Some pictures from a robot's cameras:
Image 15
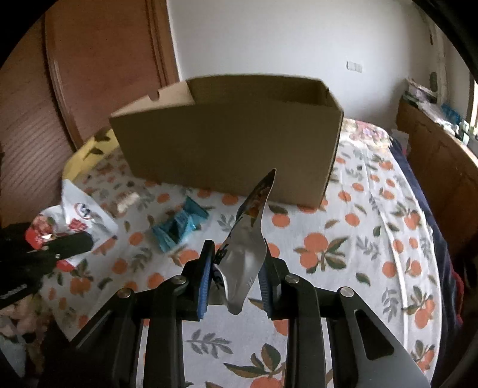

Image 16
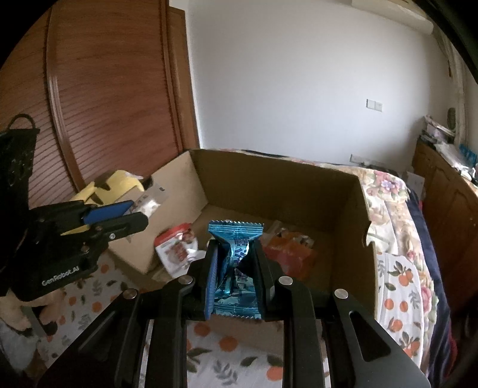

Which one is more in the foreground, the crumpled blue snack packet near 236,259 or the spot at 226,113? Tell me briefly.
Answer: The nearer one is the crumpled blue snack packet near 236,259.
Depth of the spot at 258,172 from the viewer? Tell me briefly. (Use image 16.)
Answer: I'd say 0.300 m.
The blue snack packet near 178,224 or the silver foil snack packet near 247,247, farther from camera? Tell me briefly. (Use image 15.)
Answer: The more distant is the blue snack packet.
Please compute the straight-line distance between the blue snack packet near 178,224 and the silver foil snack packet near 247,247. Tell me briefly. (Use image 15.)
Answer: It comes to 0.120 m.
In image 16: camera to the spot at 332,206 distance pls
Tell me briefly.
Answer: The spot at 332,206 sits about 0.268 m away.
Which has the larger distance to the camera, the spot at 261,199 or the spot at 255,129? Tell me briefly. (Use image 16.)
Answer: The spot at 255,129 lies farther out.
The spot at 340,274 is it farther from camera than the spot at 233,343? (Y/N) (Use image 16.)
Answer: Y
